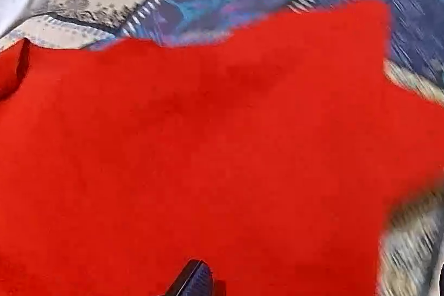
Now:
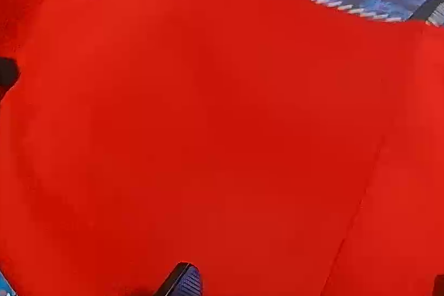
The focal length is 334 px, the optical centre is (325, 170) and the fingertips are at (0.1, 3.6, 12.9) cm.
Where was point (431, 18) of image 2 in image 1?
[293, 7]
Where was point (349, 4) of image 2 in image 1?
[213, 27]
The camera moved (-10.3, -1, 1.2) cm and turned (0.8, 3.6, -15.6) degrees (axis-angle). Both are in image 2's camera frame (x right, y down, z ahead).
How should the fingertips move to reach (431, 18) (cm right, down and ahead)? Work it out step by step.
Match in image 1: (293, 7)
Lens distortion: too large to triangulate
Estimated depth ≈ 25.9 cm
Right of the camera ≈ 9.3 cm
Down from the camera ≈ -13.3 cm
Offset = (right, down, depth) − fingertips = (9.3, -13.3, 25.9) − (0.1, 3.6, 12.9) = (9.2, -16.9, 13.0) cm
Between the fingers? no
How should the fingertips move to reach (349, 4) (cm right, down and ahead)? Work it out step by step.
Match in image 1: (213, 27)
Lens distortion: too large to triangulate
Estimated depth ≈ 24.9 cm
Right of the camera ≈ 2.0 cm
Down from the camera ≈ -13.7 cm
Offset = (right, down, depth) − fingertips = (2.0, -13.7, 24.9) − (0.1, 3.6, 12.9) = (1.9, -17.3, 12.0) cm
Between the fingers? no
